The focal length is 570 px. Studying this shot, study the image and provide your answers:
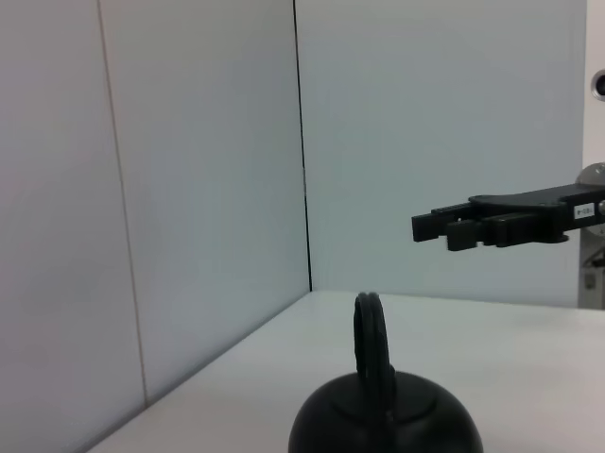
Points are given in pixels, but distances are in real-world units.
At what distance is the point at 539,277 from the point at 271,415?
0.458m

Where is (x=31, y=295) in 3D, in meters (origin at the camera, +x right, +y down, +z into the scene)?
(-0.216, 0.055, 0.475)

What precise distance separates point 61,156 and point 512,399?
18.59 inches

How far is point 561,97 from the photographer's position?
76.1cm

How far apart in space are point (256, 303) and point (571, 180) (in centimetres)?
45.5

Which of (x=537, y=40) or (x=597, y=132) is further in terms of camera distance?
(x=597, y=132)

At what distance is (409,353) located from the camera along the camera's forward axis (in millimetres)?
682

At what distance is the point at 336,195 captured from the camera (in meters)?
0.914

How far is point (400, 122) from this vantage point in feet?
2.785

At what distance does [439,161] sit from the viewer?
83.9 centimetres

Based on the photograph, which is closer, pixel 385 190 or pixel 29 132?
pixel 29 132

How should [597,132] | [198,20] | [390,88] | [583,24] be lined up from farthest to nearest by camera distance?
[597,132] → [390,88] → [583,24] → [198,20]

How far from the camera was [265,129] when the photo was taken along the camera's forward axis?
807 millimetres

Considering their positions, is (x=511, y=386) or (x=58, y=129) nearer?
(x=58, y=129)

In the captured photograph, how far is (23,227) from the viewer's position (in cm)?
46.6

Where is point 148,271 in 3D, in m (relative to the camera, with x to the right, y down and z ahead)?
(-0.153, 0.044, 0.601)

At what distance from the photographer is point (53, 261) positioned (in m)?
0.494

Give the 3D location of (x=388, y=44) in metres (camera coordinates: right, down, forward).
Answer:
(0.133, -0.265, 0.833)

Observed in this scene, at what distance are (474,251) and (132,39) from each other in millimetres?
548

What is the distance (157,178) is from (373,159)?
0.382 m

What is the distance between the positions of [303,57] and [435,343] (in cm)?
47.1

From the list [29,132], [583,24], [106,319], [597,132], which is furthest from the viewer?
[597,132]

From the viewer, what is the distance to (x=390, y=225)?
34.91 inches
